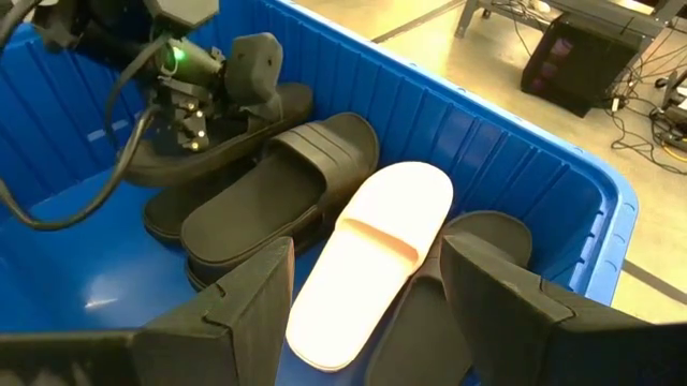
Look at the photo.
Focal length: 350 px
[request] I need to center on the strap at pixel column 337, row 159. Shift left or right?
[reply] Easy: left.
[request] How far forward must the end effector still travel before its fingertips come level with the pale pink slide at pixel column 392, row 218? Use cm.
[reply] 23.0 cm more.
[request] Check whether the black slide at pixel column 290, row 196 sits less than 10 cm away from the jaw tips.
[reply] No.
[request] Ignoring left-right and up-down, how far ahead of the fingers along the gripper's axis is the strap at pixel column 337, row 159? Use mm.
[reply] Estimated 271 mm.
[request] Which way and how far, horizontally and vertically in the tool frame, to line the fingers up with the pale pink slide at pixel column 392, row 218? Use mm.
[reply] Shift 40 mm right and 95 mm down.
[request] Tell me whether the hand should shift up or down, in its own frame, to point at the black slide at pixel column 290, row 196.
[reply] Move the gripper down.
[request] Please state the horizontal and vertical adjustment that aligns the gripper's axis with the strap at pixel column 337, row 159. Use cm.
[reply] It's 1.6 cm left and 4.4 cm down.
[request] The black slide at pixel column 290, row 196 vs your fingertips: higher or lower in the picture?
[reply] In the picture, the black slide at pixel column 290, row 196 appears higher than the fingertips.
